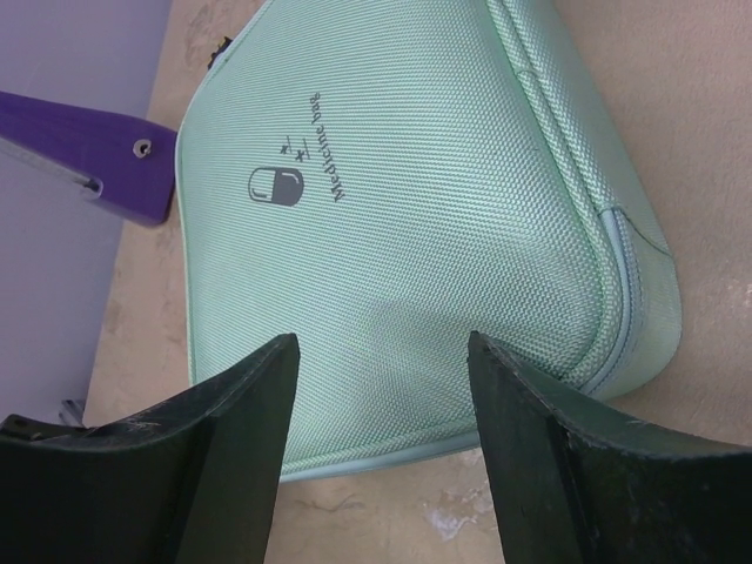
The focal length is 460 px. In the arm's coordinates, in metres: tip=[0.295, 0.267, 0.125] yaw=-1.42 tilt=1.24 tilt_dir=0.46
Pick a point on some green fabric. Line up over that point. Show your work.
Green fabric: pixel (444, 222)
Going straight down, the gripper lands at: (410, 349)
Error right in the picture ≈ 0.019 m
Error up in the picture ≈ 0.041 m
Picture right, in the arm's axes = (cos(yaw), sin(yaw)) = (cos(-1.42), sin(-1.42)) = (0.150, -0.989)
Picture up, in the arm's axes = (-sin(yaw), cos(yaw)) = (0.989, 0.150)
Move = error right × picture right + error up × picture up = 0.019 × (0.150, -0.989) + 0.041 × (0.989, 0.150) = (0.043, -0.013) m
Goal = tip + move = (0.295, 0.267) + (0.043, -0.013) = (0.338, 0.254) m
Length of the move = √(0.043² + (-0.013)²) = 0.045 m
Already lined up (within 0.02 m)? 0.045 ≥ 0.02, so no
